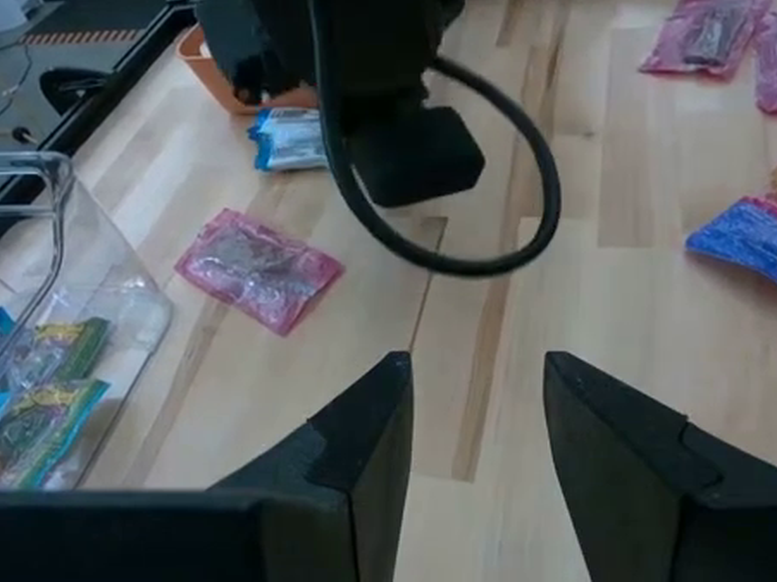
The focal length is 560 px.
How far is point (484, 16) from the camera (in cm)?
48.1
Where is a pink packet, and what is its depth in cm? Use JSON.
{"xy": [257, 269], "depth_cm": 34.7}
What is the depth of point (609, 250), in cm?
29.9
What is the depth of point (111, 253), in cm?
30.5
